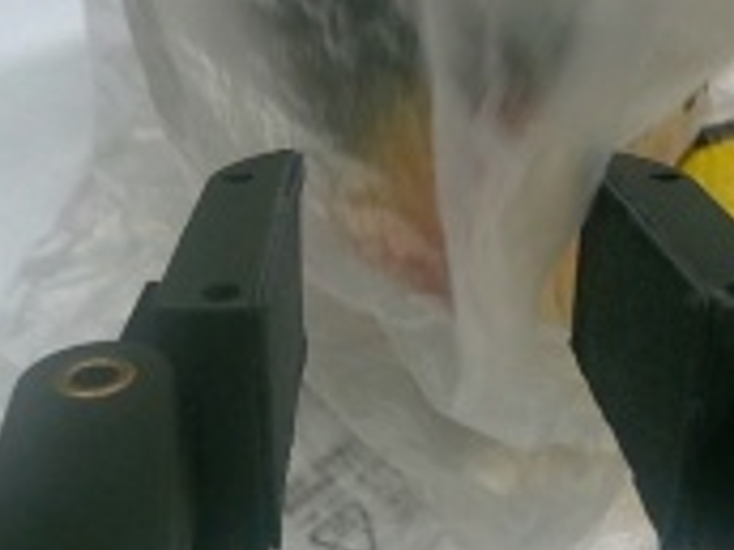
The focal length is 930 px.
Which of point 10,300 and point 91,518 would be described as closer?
point 91,518

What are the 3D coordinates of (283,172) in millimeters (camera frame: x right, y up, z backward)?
(-9, 12, -106)

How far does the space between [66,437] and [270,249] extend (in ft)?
0.095

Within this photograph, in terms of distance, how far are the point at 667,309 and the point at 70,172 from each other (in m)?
0.257

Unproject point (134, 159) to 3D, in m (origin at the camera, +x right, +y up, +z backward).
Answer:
(-0.073, 0.037, -0.293)

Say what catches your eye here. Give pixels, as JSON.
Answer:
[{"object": "bag", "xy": [548, 2]}]

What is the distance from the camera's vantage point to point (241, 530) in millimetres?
84

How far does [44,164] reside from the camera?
1.000 feet

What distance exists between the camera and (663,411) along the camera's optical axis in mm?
83

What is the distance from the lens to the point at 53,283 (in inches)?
10.34

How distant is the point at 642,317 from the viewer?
0.088m

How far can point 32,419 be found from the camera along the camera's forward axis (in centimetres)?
6.9

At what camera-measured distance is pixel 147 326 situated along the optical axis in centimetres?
8.1

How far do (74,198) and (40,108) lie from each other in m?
0.051

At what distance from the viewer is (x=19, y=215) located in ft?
0.943

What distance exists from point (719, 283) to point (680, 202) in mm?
18
